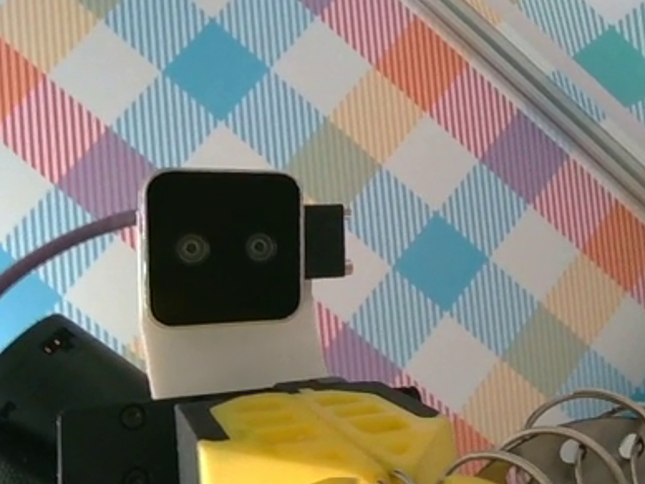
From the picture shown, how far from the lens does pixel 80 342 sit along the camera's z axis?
0.245 meters

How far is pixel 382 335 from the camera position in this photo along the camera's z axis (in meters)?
0.769

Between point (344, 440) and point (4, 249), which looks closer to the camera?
point (344, 440)

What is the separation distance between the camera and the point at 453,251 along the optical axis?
789mm

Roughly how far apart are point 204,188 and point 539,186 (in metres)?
0.706

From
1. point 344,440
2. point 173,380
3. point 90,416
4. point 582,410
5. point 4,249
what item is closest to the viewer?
point 344,440

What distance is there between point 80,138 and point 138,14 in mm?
159

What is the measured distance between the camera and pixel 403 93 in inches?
31.57

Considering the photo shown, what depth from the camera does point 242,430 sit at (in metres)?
0.126

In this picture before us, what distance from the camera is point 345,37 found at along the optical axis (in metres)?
0.801

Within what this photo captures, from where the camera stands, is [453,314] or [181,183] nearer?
[181,183]

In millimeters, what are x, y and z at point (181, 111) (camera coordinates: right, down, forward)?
(-160, -149, 774)

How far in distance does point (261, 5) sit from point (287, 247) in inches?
26.67

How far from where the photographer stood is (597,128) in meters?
0.793

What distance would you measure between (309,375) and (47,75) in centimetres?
68.0

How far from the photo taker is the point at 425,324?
0.776 m

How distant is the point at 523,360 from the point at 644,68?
364 mm

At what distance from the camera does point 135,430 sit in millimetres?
162

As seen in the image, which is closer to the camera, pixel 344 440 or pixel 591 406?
pixel 344 440

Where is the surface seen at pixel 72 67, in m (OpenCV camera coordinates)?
(-0.279, -0.195, 0.766)

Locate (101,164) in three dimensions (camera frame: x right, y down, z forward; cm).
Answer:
(-24.5, -8.6, 75.9)

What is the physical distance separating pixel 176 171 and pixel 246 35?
658 mm

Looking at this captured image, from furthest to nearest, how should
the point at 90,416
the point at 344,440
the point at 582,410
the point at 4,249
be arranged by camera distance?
1. the point at 582,410
2. the point at 4,249
3. the point at 90,416
4. the point at 344,440
